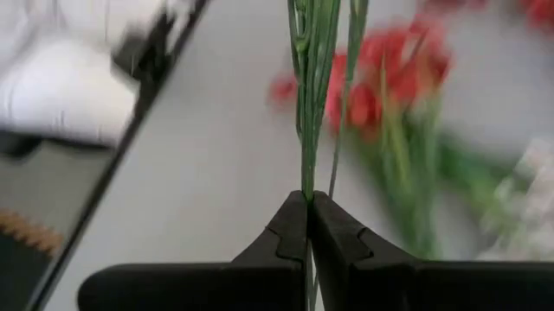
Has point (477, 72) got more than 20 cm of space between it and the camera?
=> Yes
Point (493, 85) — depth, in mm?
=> About 256 mm.
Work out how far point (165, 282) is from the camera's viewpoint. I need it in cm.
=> I'd say 3.5 cm.
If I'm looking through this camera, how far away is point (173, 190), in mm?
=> Estimated at 275 mm.
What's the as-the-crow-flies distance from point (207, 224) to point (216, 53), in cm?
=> Estimated: 18.7 cm.
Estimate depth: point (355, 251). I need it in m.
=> 0.062 m, roughly.
